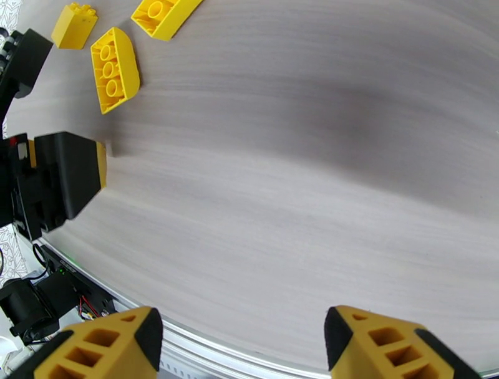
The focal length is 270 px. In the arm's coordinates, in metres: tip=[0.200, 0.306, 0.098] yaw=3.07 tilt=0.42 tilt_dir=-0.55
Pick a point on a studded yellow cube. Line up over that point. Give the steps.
Studded yellow cube: at (73, 27)
Going straight down, the gripper lands at: (300, 231)
Offset right in the picture ≈ -0.194 m
Offset up in the picture ≈ 0.175 m
Picture right, in the arm's axes = (cos(yaw), sin(yaw)) = (cos(3.07), sin(3.07)) = (-0.997, 0.072)
Picture up, in the arm's axes = (-sin(yaw), cos(yaw)) = (-0.072, -0.997)
Move = offset right · picture right + offset up · picture up = -0.194 · (-0.997, 0.072) + 0.175 · (-0.072, -0.997) = (0.181, -0.188) m
Goal = tip + move = (0.200, 0.306) + (0.181, -0.188) = (0.381, 0.118) m
Length of the move = √(0.181² + (-0.188)²) = 0.261 m
Lined up before the move (within 0.02 m)? 0.261 ≥ 0.02, so no
